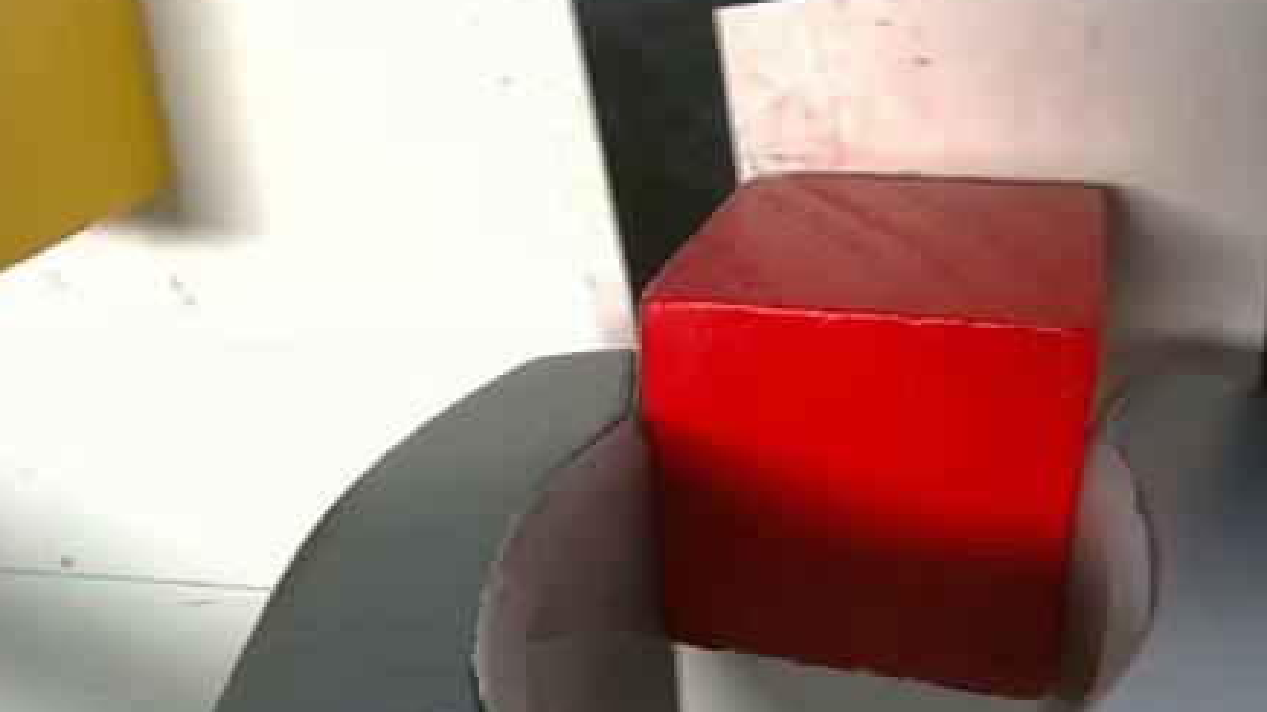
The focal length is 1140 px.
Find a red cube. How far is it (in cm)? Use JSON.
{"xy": [870, 350], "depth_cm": 10.0}
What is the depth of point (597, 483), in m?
0.102
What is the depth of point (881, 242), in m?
0.115
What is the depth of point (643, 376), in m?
0.108
